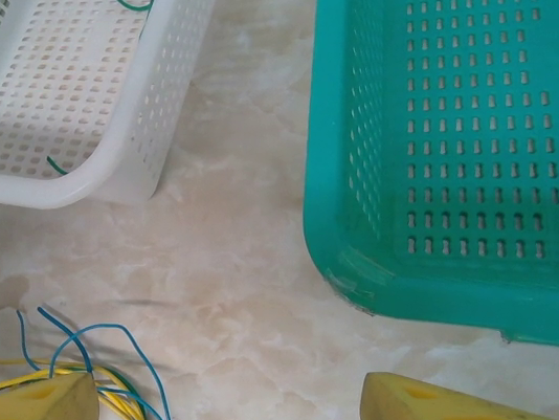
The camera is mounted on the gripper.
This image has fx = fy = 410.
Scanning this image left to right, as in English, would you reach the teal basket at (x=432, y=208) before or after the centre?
after

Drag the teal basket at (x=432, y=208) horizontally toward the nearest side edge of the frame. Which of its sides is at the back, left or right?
left

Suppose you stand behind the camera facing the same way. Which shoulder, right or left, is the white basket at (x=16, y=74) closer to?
left

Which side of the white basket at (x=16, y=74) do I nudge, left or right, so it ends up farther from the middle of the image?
right

